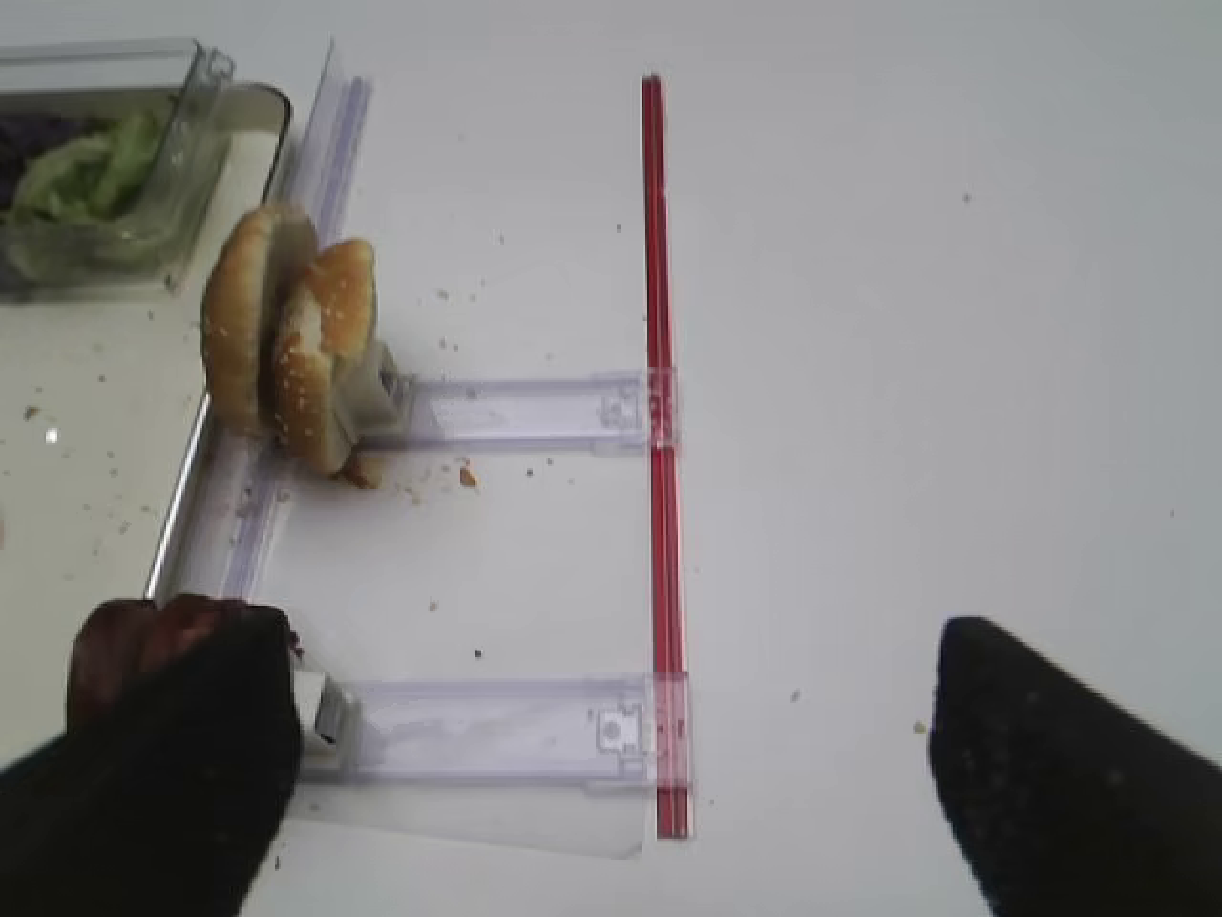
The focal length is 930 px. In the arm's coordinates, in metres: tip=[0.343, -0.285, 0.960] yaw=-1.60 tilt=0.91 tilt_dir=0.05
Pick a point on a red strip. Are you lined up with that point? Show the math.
Red strip: pixel (663, 476)
Where the gripper would land if lowered vertically: (670, 865)
Gap right in the picture: about 0.001 m
Gap up in the picture: about 0.144 m
Picture right, in the arm's axes = (cos(yaw), sin(yaw)) = (cos(-1.60), sin(-1.60)) = (-0.029, -1.000)
Picture up, in the arm's axes = (-sin(yaw), cos(yaw)) = (1.000, -0.029)
Move = gap right * picture right + gap up * picture up = 0.001 * (-0.029, -1.000) + 0.144 * (1.000, -0.029) = (0.144, -0.005) m
Goal = tip + move = (0.343, -0.285) + (0.144, -0.005) = (0.487, -0.290) m
Distance to move = sqrt(0.144^2 + (-0.005)^2) = 0.144 m
Lined up (within 0.02 m)? 0.144 >= 0.02, so no
